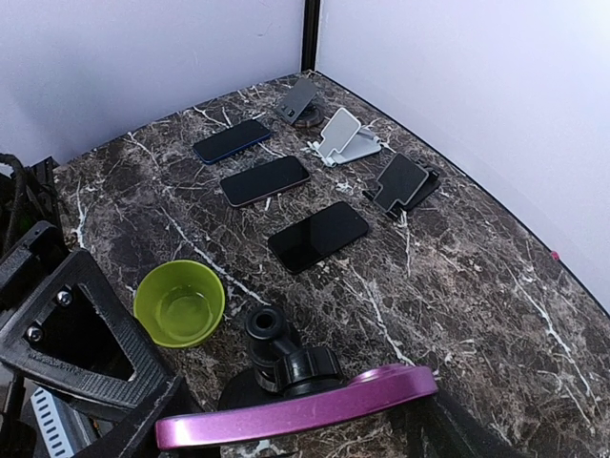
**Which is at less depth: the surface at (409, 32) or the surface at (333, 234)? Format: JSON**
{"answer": "surface at (333, 234)"}

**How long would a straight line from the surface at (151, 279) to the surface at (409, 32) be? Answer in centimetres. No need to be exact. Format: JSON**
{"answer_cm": 66}

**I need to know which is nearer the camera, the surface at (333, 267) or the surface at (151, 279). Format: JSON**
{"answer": "surface at (151, 279)"}

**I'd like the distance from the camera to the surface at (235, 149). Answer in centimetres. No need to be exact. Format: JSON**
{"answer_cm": 59}

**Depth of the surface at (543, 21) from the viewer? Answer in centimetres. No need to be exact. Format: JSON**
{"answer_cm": 34}

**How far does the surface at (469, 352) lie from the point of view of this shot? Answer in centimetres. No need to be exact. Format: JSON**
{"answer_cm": 38}

